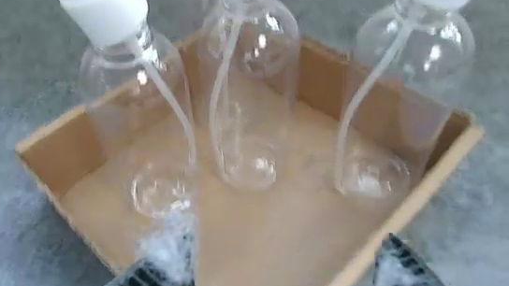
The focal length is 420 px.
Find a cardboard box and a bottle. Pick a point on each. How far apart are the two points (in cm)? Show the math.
Cardboard box: pixel (285, 250), depth ≈ 19.8 cm
Bottle: pixel (414, 47), depth ≈ 14.4 cm
Gap across the image ≈ 8.5 cm
Depth gap = 19.8 - 14.4 = 5.4 cm
Straight-line distance = sqrt(gap across the image^2 + depth gap^2) = sqrt(8.5^2 + 5.4^2) = 10.1 cm
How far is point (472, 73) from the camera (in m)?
0.257
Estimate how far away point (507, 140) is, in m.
0.225
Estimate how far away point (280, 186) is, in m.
0.220
